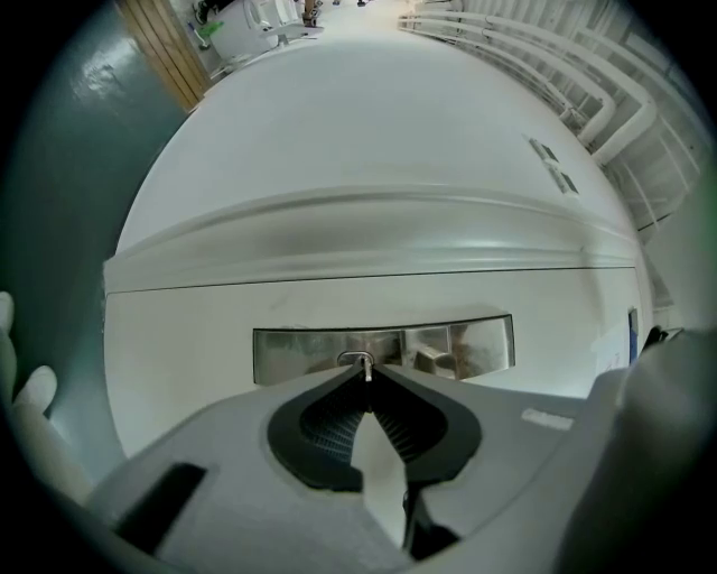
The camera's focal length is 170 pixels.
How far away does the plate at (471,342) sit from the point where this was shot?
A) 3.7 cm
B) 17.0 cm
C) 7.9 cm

B

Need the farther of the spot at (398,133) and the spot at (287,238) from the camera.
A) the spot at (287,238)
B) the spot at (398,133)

B

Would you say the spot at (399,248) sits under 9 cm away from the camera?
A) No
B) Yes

A

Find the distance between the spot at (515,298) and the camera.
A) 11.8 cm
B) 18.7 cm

B

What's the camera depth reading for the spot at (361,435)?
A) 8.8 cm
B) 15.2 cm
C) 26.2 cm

B

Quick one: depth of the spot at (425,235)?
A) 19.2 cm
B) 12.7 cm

A

